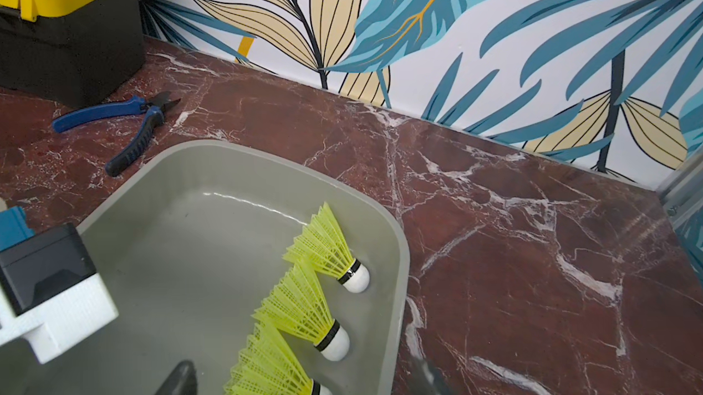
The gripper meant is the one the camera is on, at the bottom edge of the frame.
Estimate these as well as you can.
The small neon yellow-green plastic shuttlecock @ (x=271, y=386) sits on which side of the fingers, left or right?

left

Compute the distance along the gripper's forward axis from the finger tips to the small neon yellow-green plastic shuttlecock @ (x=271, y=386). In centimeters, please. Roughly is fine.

10 cm

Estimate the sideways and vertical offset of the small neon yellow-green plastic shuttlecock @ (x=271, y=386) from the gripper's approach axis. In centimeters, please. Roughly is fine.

2 cm to the left, 15 cm down

